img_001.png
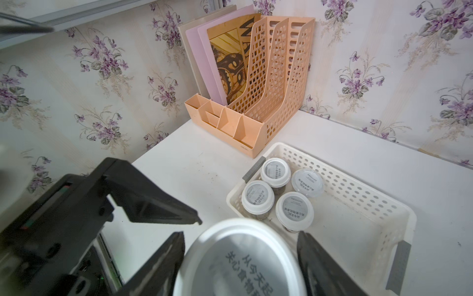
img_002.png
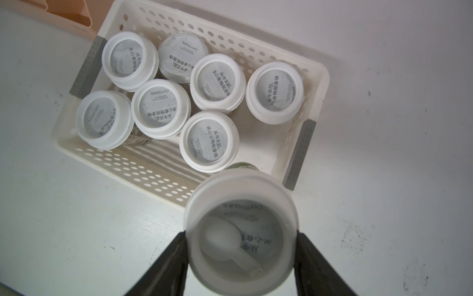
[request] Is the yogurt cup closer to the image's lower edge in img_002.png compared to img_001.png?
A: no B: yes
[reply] A: no
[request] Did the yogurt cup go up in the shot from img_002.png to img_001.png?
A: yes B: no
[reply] B: no
